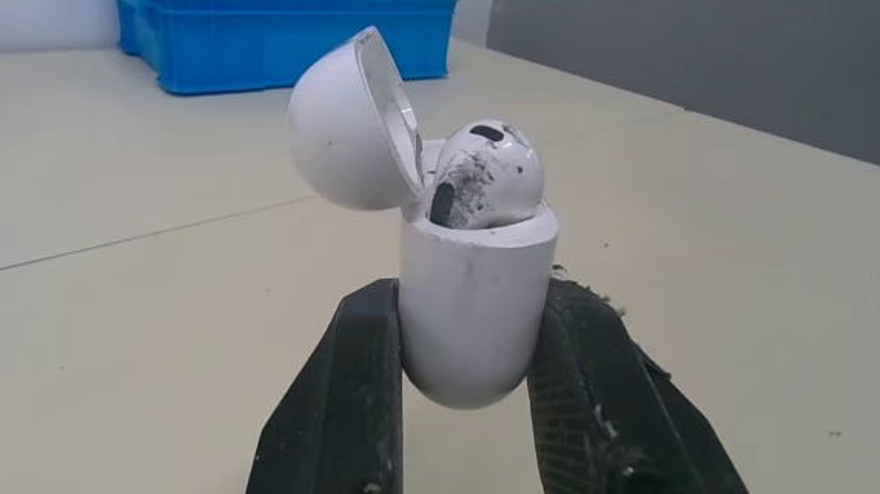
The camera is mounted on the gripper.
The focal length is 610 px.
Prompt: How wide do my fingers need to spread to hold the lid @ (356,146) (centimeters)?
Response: Approximately 1.7 centimeters.

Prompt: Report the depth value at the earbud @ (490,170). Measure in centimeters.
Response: The camera is 7.2 centimeters from the earbud @ (490,170).

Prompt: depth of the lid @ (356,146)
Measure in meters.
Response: The lid @ (356,146) sits about 0.070 meters away.

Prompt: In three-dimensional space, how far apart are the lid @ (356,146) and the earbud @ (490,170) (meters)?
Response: My estimate is 0.016 meters.

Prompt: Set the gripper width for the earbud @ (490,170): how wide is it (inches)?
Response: Around 0.5 inches, I'd say.

